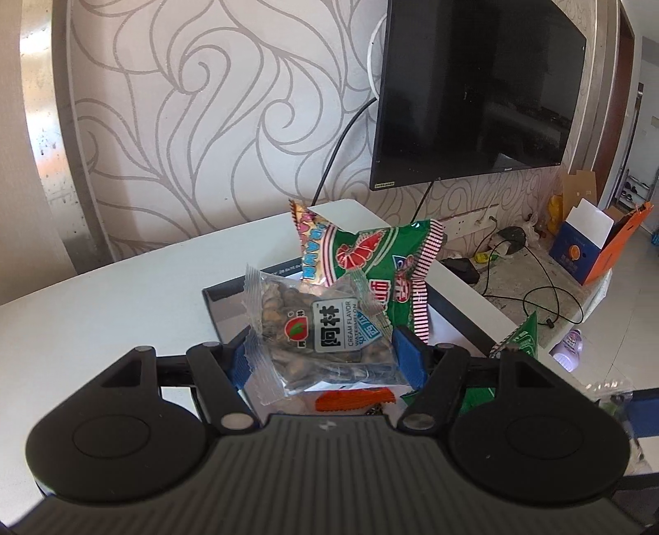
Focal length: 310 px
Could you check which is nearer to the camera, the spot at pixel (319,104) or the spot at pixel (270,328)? spot at pixel (270,328)
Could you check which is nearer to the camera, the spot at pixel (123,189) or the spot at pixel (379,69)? spot at pixel (123,189)
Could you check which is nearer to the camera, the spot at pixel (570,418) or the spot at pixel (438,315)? spot at pixel (570,418)
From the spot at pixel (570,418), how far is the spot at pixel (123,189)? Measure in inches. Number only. 20.1
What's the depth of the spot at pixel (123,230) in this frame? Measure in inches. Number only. 16.2
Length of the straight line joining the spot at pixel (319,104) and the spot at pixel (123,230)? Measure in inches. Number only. 14.9
